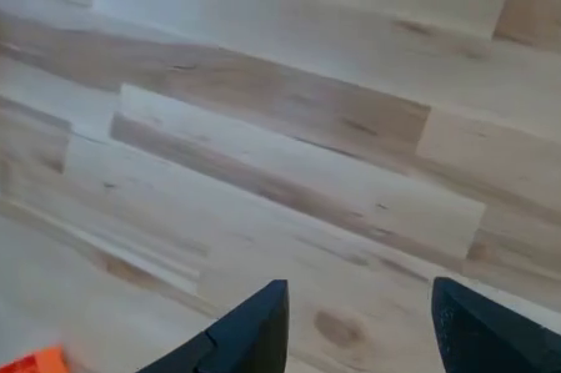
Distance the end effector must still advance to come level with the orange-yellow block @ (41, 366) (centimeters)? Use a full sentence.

The orange-yellow block @ (41, 366) lies ahead of the gripper tips, along the gripper axis, by 17.3 cm.

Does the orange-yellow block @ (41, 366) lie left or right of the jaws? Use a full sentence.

From the hand's current position, the orange-yellow block @ (41, 366) is to the left.

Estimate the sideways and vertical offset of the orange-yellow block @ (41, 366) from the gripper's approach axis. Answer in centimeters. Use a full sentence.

To line the gripper up with the orange-yellow block @ (41, 366) in its own frame, it should move 24.7 cm to the left and 17.0 cm down.

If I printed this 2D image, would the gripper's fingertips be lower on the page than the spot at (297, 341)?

No.

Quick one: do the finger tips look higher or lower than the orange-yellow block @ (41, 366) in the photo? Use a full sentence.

In the photo, the finger tips appear higher than the orange-yellow block @ (41, 366).

